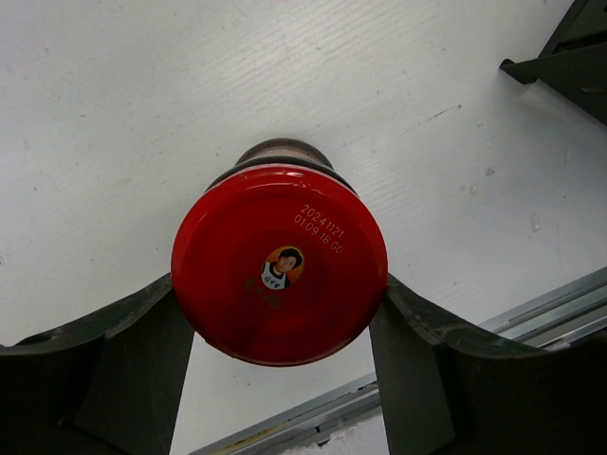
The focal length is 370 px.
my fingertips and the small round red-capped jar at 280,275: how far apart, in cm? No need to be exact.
approximately 4 centimeters
